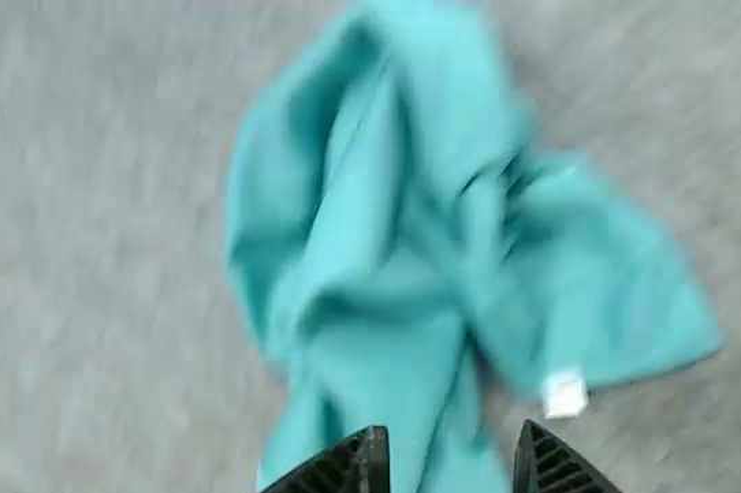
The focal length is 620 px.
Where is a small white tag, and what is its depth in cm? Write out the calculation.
Position in the image: (565, 395)
Edges: (561, 371), (568, 417)
Span in the image = √((568 - 561)² + (417 - 371)²) = 47 px
True span ≈ 1.9 cm
Depth = focal length × true span / span in the image = 620 × 1.9 / 47 = 25.1 cm
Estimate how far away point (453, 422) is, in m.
0.258
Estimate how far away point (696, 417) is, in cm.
24.6
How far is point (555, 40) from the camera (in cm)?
24.4
